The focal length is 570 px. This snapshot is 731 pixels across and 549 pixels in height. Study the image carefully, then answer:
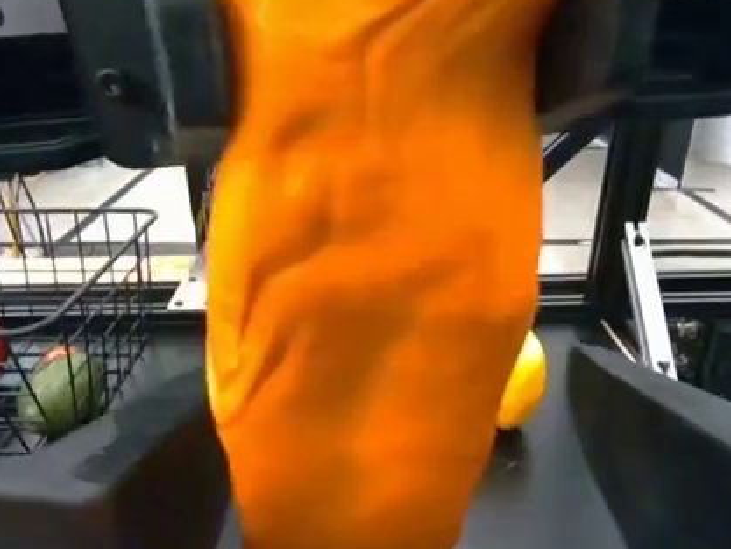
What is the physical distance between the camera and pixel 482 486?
385 millimetres

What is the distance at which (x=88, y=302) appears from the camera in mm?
602

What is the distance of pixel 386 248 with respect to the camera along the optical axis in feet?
0.207

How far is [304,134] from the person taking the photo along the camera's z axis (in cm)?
6.0

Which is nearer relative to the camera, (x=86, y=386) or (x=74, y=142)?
(x=74, y=142)

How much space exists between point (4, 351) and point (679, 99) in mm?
521

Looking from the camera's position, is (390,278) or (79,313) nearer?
(390,278)

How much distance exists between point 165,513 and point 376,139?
0.052 meters

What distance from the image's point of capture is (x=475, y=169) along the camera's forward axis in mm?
63

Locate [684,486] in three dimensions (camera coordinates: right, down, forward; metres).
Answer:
(0.041, 0.027, 0.073)

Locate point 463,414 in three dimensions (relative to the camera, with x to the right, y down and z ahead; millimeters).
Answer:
(12, 18, 72)

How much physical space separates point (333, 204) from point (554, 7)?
31 millimetres

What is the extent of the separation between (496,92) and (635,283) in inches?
20.74

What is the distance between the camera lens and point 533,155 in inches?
2.63

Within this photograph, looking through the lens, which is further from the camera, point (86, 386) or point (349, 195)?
point (86, 386)

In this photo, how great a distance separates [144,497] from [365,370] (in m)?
0.029

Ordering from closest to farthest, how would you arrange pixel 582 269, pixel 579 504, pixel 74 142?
pixel 74 142, pixel 579 504, pixel 582 269

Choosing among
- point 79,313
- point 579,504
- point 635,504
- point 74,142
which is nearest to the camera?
point 635,504

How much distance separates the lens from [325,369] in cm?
6.8

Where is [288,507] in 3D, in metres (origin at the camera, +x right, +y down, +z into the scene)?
(-0.010, 0.030, 0.073)

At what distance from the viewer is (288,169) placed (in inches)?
2.41

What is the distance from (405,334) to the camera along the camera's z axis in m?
0.067
